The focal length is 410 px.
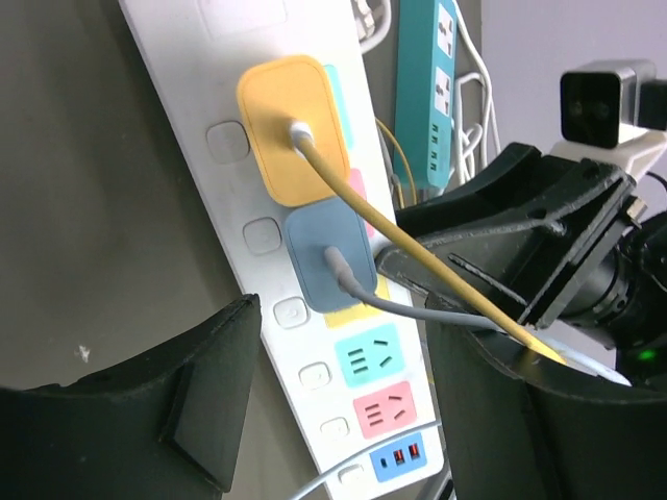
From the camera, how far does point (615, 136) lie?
216mm

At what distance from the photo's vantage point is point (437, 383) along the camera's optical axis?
12.8 cm

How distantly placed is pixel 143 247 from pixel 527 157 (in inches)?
8.17

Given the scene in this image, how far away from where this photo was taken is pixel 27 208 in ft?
0.435

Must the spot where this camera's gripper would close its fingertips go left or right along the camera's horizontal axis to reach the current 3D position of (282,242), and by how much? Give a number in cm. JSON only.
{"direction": "left", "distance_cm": 2.5}

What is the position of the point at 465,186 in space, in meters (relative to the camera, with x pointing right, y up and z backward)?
(0.075, 0.038, -0.240)

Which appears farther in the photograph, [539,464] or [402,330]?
[402,330]

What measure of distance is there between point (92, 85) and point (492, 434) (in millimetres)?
167

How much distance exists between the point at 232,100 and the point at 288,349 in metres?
0.116

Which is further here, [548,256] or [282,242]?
[548,256]

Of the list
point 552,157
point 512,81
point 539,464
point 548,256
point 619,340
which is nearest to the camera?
point 539,464

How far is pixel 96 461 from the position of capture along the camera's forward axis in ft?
0.187

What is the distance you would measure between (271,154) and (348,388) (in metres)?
0.138

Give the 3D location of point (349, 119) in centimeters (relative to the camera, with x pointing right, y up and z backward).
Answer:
(0.4, 5.3, -16.3)

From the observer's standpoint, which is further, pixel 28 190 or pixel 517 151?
pixel 517 151

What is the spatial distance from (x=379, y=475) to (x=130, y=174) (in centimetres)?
22.2

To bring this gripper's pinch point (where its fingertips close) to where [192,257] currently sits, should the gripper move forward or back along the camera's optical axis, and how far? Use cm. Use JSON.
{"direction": "forward", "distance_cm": 3.6}

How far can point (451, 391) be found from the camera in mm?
111

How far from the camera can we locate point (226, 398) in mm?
107

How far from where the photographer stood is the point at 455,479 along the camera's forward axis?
0.355 feet

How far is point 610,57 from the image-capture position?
19.36 inches

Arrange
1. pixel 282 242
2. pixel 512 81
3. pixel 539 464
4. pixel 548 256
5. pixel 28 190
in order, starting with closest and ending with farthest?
pixel 539 464 → pixel 28 190 → pixel 282 242 → pixel 548 256 → pixel 512 81

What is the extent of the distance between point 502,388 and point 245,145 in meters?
0.126

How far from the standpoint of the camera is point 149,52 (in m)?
0.136

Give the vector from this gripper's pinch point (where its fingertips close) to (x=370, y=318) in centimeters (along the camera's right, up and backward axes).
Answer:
(1.5, -1.5, -5.5)

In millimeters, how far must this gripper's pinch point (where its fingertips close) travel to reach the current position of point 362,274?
13

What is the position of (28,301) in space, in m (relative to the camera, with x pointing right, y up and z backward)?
(-0.104, -0.017, -0.135)
